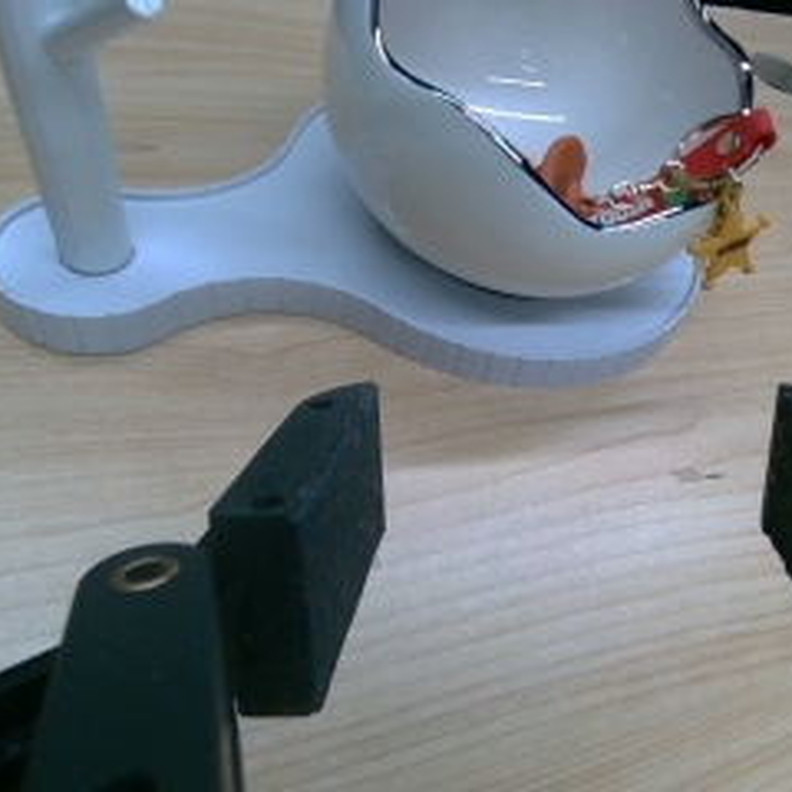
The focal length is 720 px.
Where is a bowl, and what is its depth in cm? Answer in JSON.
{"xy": [536, 117], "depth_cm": 27.4}
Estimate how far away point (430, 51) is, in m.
0.252
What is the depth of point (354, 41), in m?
0.185
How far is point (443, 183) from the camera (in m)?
0.188
